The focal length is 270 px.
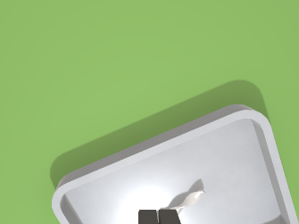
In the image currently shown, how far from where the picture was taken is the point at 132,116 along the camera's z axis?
20.9 cm

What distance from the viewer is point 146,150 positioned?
0.197 metres

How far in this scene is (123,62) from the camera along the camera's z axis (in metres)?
0.198

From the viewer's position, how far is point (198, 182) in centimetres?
22.5

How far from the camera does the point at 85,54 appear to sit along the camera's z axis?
194mm

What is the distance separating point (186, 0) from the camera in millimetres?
192

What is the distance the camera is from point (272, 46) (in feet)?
0.674

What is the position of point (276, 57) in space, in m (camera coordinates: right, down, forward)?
(0.095, -0.040, 0.208)

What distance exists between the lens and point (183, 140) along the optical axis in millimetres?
197

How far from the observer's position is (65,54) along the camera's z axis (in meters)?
0.193

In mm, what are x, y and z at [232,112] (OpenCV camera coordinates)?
(60, 1, 196)

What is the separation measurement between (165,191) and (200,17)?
0.458 feet

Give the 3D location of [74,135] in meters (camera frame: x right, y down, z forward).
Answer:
(-0.060, 0.019, 0.208)
